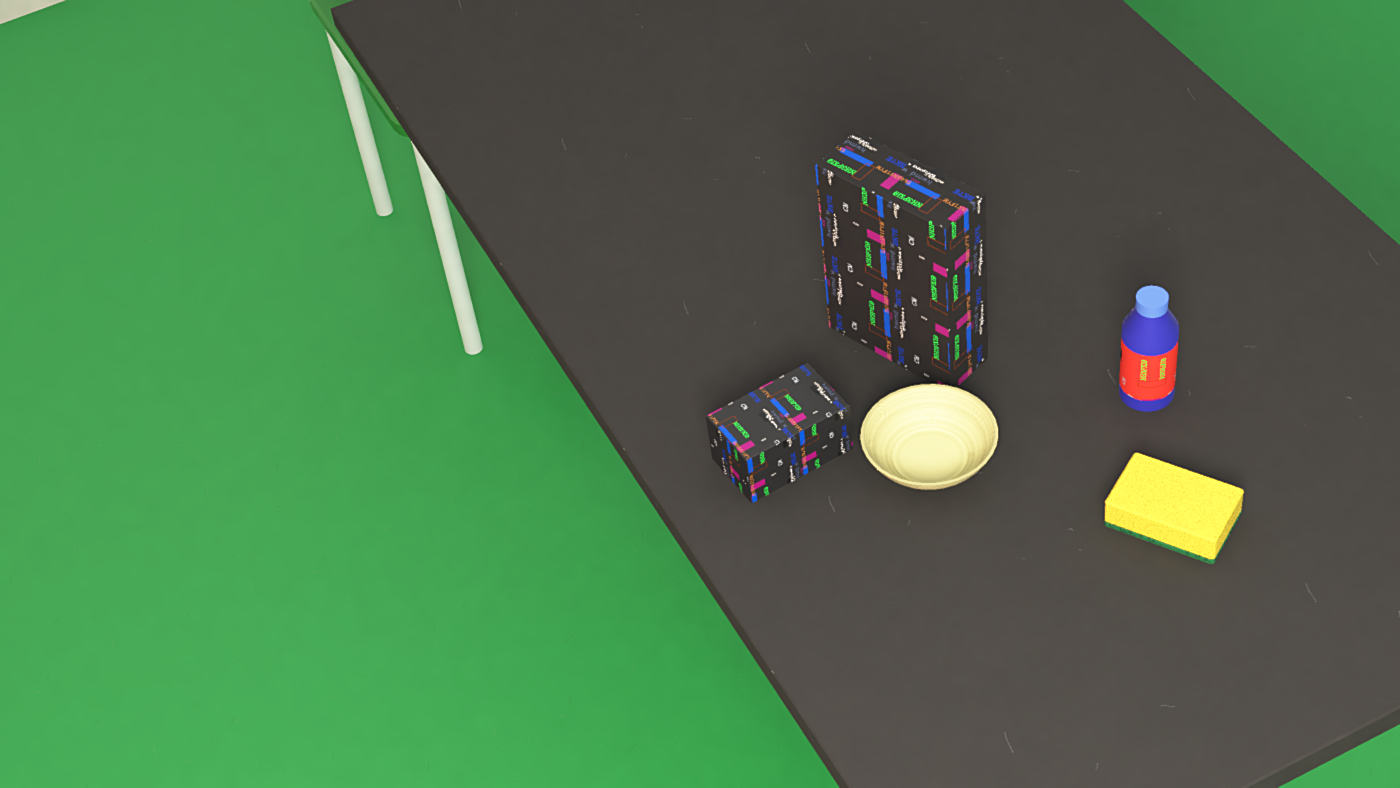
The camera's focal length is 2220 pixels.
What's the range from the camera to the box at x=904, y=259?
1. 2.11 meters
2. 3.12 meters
1. 2.11 meters
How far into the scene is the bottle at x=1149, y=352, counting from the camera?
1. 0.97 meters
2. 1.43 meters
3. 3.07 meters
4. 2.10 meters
4. 2.10 meters
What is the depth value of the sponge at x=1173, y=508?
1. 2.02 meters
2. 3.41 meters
1. 2.02 meters
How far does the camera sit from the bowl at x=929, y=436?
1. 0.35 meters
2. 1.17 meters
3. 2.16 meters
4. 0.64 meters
3. 2.16 meters
